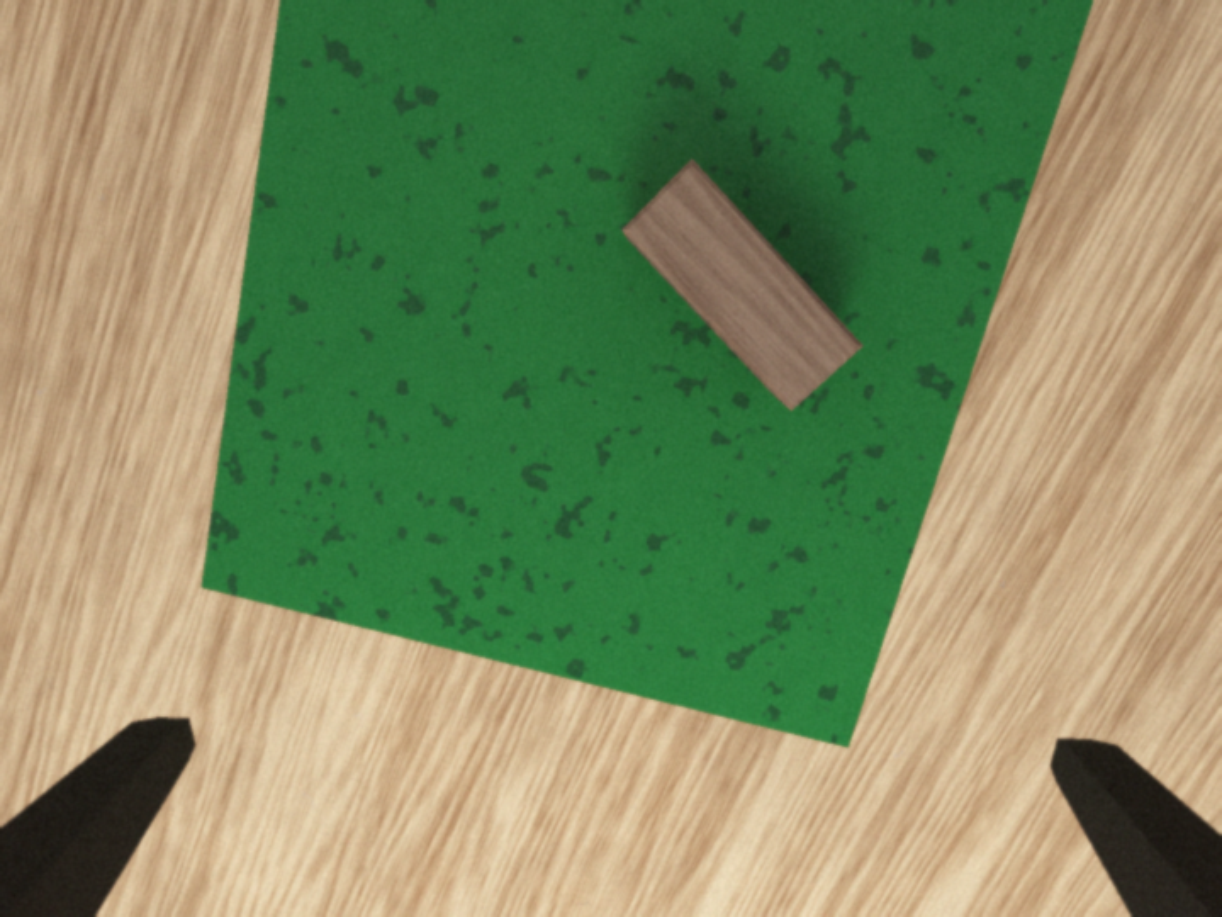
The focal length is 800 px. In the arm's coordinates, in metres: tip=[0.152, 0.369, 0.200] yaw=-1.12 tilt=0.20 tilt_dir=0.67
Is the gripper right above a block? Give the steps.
Block: at (740, 286)
Spot straight below the gripper: (647, 449)
Error right in the picture ≈ 0.026 m
Error up in the picture ≈ 0.056 m
Picture right, in the arm's axes = (cos(yaw), sin(yaw)) = (cos(-1.12), sin(-1.12)) = (0.436, -0.900)
Picture up, in the arm's axes = (-sin(yaw), cos(yaw)) = (0.900, 0.436)
Move = error right * picture right + error up * picture up = 0.026 * (0.436, -0.900) + 0.056 * (0.900, 0.436) = (0.062, 0.001) m
Goal = tip + move = (0.152, 0.369) + (0.062, 0.001) = (0.214, 0.370) m
Distance to move = sqrt(0.062^2 + 0.001^2) = 0.062 m
Lined up (within 0.02 m)? 0.062 >= 0.02, so no
